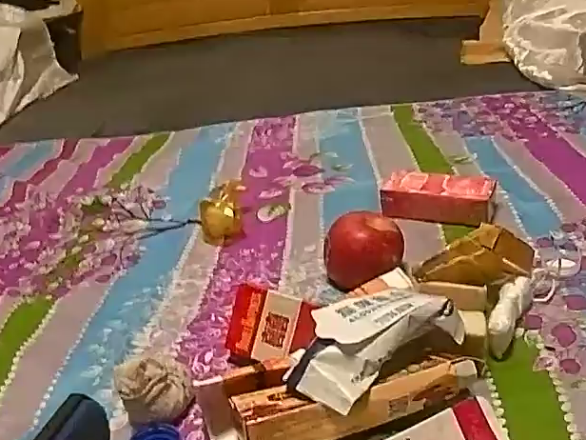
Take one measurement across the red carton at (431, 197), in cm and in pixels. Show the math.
True size ≈ 13.7 cm
Edges: (379, 193), (492, 202)
Apparent size = √((492 − 379)² + (202 − 193)²) = 113 px
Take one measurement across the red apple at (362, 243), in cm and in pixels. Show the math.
True size ≈ 7.9 cm
Edges: (326, 262), (398, 226)
Apparent size = √((398 − 326)² + (262 − 226)²) = 80 px
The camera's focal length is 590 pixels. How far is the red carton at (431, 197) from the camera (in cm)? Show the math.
Depth = focal length × true size ÷ apparent size = 590 × 13.7 ÷ 113 = 71.5 cm
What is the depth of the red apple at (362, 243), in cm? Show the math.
Depth = focal length × true size ÷ apparent size = 590 × 7.9 ÷ 80 = 58.3 cm
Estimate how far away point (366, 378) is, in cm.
36.8
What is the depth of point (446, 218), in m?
0.683
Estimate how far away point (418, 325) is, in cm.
39.8
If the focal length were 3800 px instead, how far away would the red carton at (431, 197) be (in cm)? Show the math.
Depth = focal length × true size ÷ apparent size = 3800 × 13.7 ÷ 113 = 460.7 cm
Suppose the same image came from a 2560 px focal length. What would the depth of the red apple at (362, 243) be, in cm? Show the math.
Depth = focal length × true size ÷ apparent size = 2560 × 7.9 ÷ 80 = 252.8 cm
